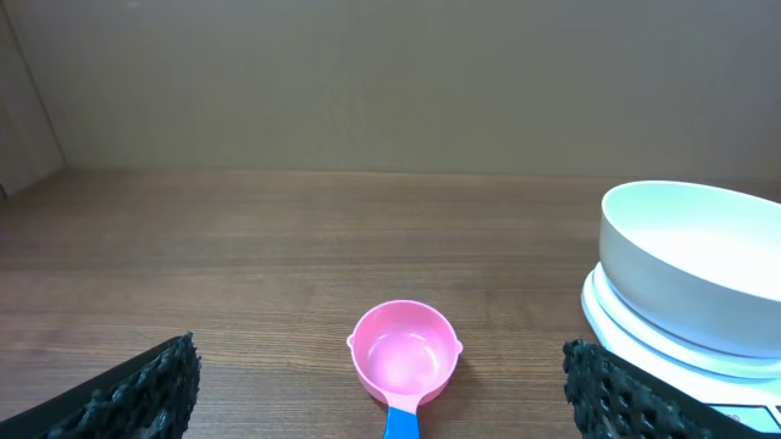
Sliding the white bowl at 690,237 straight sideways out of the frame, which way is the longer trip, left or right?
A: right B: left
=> B
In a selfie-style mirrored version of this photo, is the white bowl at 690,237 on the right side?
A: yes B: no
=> B
